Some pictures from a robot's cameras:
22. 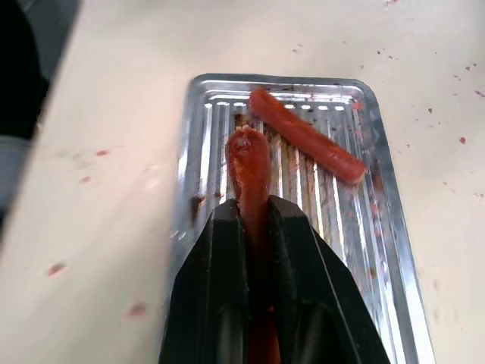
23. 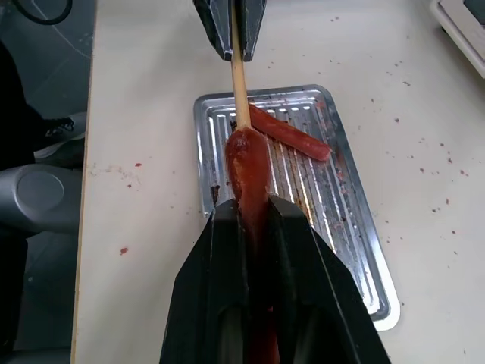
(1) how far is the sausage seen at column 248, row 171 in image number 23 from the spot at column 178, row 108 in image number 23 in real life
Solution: Between the spot at column 178, row 108 in image number 23 and the sausage seen at column 248, row 171 in image number 23, the distance is 8.7 inches.
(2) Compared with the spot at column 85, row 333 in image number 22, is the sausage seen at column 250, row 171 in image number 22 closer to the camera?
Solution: yep
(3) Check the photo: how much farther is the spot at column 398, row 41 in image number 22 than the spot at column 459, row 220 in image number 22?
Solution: The front-to-back separation from the spot at column 459, row 220 in image number 22 back to the spot at column 398, row 41 in image number 22 is 2.5 inches.
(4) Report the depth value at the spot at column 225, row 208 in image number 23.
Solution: The camera sees the spot at column 225, row 208 in image number 23 at a depth of 3.4 inches.
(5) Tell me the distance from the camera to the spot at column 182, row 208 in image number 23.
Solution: Relative to the camera, the spot at column 182, row 208 in image number 23 sits at a depth of 9.8 inches.
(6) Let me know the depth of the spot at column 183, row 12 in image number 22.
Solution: From the lens, the spot at column 183, row 12 in image number 22 is about 10.1 inches away.
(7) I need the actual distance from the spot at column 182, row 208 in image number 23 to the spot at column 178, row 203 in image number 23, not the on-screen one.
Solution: The straight-line distance between the spot at column 182, row 208 in image number 23 and the spot at column 178, row 203 in image number 23 is 0.2 inches.
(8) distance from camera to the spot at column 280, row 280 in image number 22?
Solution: The depth of the spot at column 280, row 280 in image number 22 is 2.5 inches.
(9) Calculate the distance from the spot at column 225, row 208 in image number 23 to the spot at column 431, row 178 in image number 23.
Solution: The real-world distance between the spot at column 225, row 208 in image number 23 and the spot at column 431, row 178 in image number 23 is approximately 10.2 inches.
